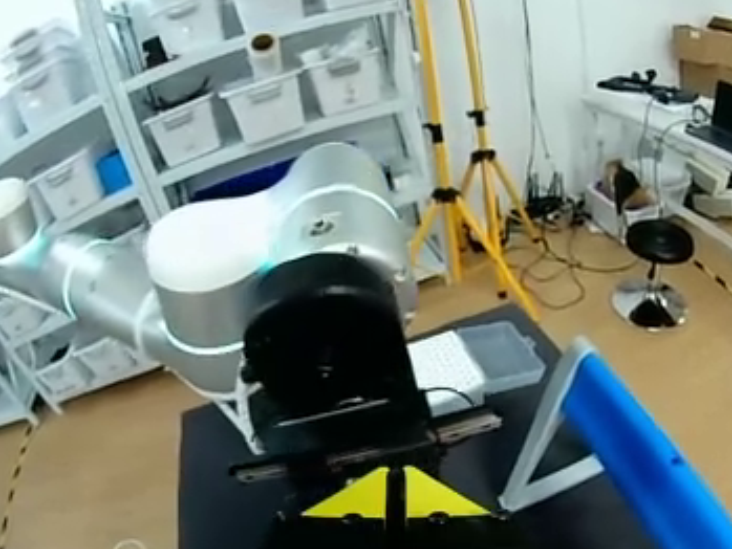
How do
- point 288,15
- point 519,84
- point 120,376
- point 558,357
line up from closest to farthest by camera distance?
1. point 558,357
2. point 288,15
3. point 120,376
4. point 519,84

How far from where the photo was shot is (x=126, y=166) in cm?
156.9

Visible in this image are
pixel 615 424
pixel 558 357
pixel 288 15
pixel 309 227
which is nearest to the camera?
pixel 309 227

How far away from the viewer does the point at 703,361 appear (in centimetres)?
140.9

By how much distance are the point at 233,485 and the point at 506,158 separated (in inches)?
93.57

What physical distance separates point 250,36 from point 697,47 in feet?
8.840

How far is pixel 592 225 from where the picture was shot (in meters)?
2.400

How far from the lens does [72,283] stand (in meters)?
0.409

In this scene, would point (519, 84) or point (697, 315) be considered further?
point (519, 84)

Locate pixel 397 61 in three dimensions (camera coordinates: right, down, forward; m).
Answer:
(0.128, -0.975, 1.856)

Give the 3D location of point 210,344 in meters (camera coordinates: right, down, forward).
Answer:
(-0.126, 0.054, 0.339)

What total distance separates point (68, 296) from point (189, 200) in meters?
1.893

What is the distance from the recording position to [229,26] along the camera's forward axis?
1595mm

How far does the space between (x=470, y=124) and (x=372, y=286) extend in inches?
93.13

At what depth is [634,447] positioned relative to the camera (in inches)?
11.16

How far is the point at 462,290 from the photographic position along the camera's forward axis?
2179 millimetres

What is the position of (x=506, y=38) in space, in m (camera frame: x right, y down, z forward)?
(0.744, -1.325, 2.118)

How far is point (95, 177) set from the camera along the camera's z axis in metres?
1.572

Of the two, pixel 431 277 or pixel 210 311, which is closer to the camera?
pixel 210 311

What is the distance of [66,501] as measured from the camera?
1508 millimetres

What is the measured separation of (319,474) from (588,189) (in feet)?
8.553

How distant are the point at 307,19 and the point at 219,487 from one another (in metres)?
1.542

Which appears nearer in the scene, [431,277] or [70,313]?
[70,313]
